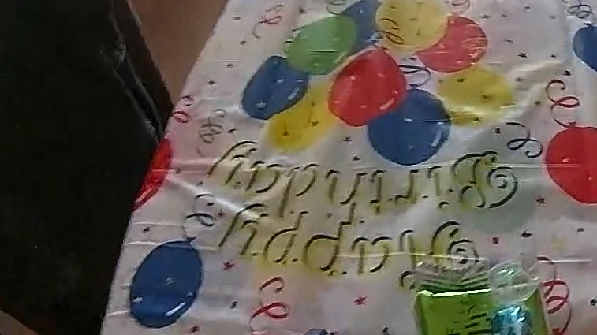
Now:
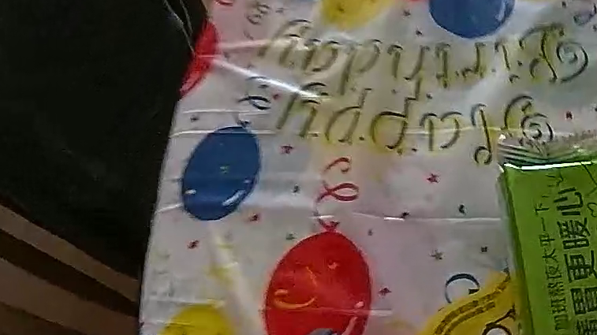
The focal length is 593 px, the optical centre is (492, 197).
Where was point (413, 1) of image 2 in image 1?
[354, 127]
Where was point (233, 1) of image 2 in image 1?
[189, 119]
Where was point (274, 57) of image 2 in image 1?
[221, 176]
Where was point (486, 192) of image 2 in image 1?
[408, 316]
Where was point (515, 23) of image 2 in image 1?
[449, 150]
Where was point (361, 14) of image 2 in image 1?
[304, 138]
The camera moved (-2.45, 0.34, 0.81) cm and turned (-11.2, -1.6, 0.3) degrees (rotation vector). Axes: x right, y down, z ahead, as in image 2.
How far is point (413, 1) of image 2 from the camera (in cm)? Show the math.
In image 1: (354, 127)
Lens distortion: too large to triangulate
Depth by eye ≈ 28.1 cm
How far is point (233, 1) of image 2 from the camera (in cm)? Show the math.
In image 1: (189, 119)
Lens distortion: too large to triangulate
Depth by eye ≈ 28.4 cm
